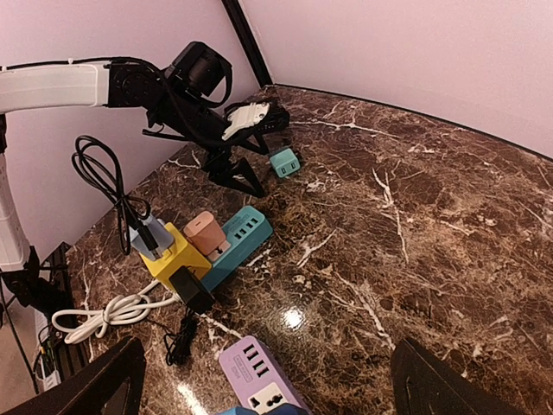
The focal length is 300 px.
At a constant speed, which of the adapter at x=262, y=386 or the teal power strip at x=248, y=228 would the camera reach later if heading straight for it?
The teal power strip
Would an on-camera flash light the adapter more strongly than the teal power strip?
Yes
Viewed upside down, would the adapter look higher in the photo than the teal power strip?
Yes
